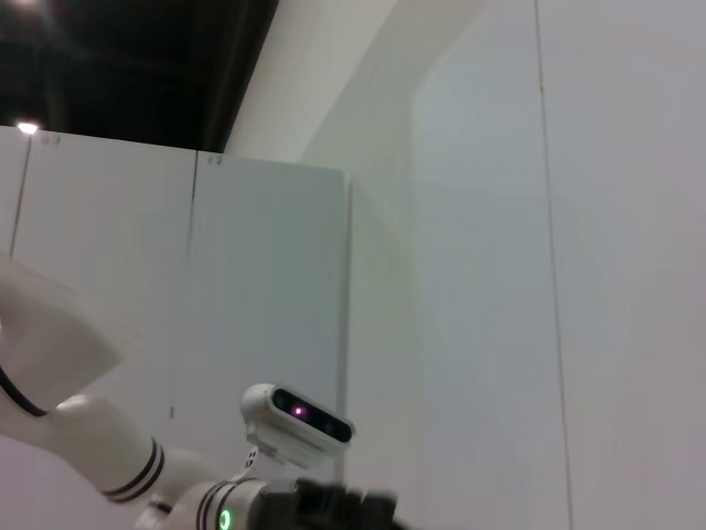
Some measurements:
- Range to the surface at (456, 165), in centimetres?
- 93.9 centimetres
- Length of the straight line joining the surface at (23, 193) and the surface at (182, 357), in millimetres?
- 423 millimetres
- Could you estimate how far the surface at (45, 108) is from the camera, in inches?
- 146.5 inches
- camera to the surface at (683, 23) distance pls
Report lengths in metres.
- 0.570 metres
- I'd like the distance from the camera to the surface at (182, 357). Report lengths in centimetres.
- 127.6 centimetres
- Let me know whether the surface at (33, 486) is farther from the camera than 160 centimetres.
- No
